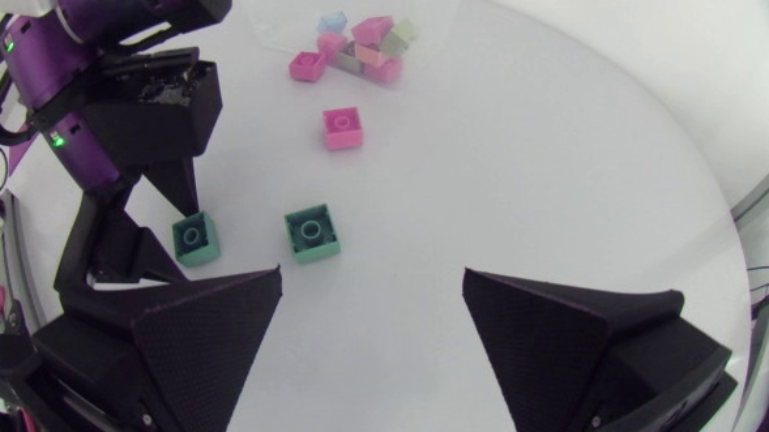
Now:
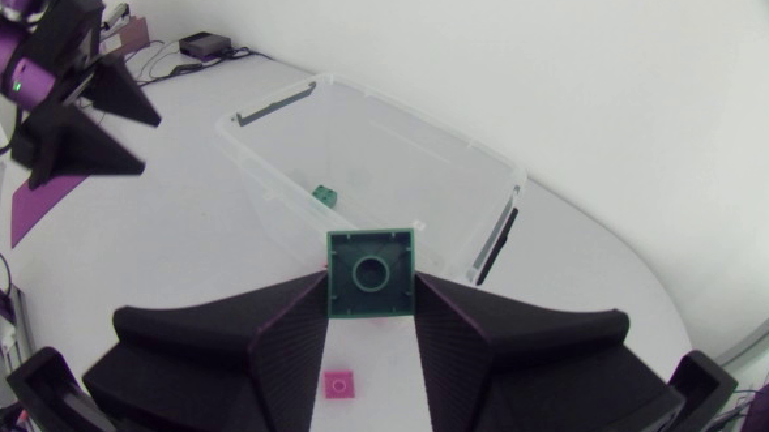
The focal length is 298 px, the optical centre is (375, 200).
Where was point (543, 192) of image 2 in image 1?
[529, 20]
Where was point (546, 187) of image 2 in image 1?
[532, 18]
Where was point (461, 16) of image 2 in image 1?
out of view
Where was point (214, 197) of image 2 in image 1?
[209, 40]
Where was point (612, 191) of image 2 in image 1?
[597, 16]
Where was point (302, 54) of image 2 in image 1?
out of view
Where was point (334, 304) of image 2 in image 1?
on the gripper
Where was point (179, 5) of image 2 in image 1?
out of view
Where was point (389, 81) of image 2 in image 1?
out of view
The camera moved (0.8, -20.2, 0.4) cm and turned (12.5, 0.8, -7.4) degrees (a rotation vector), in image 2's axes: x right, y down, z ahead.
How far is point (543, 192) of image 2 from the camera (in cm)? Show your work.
In image 1: (529, 20)
Lens distortion: too large to triangulate
Depth: about 53.7 cm
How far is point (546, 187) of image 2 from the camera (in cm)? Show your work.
In image 1: (532, 18)
Lens distortion: too large to triangulate
Depth: about 55.1 cm
